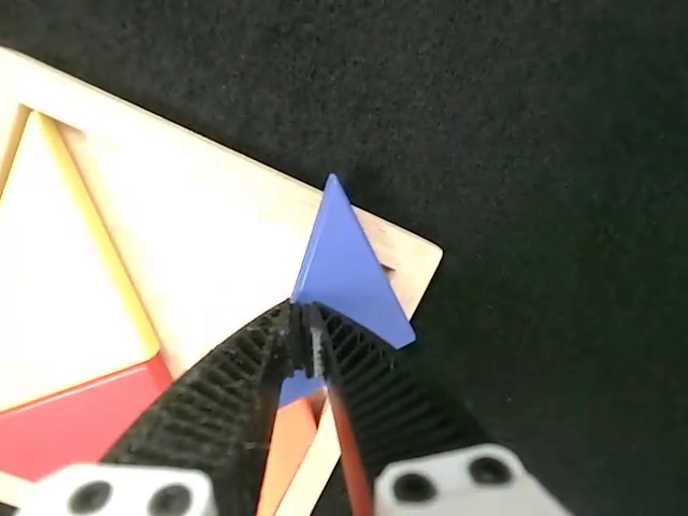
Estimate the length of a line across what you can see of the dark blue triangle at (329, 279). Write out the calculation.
True span ≈ 2.5 cm
Edge pixels: (292, 298), (374, 257)
Span in pixels = √((374 - 292)² + (298 - 257)²) = 92 px
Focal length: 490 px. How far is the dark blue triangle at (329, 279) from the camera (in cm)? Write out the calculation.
Distance = focal length × true span / span in pixels = 490 × 2.5 / 92 = 13.3 cm
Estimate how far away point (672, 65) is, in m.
0.132
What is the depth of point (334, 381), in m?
0.102
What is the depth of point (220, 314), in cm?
14.1
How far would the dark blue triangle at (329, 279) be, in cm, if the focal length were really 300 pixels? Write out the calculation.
Distance = focal length × true span / span in pixels = 300 × 2.5 / 92 = 8.2 cm
